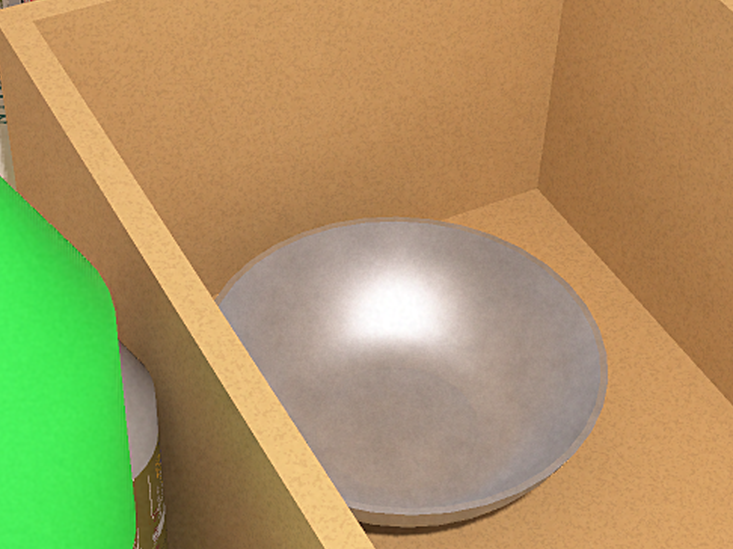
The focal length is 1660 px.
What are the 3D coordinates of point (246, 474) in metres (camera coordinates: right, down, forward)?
(-0.035, 0.058, 0.485)

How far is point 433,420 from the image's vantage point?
68.8 cm

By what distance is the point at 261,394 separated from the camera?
476 mm

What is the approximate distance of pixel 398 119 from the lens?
0.728m

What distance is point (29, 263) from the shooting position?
37.8cm

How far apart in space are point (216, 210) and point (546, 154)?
16.9 centimetres

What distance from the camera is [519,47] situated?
73.5 cm

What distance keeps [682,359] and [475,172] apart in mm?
131

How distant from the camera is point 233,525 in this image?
1.698 feet

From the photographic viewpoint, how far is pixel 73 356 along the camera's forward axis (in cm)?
38.6

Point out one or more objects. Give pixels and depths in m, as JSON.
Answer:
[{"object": "bowl", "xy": [421, 362], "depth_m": 0.711}]

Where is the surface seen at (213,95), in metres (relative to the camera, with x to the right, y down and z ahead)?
(-0.061, -0.072, 0.668)

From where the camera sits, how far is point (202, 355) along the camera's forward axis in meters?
0.488

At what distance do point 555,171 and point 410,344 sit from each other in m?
0.124
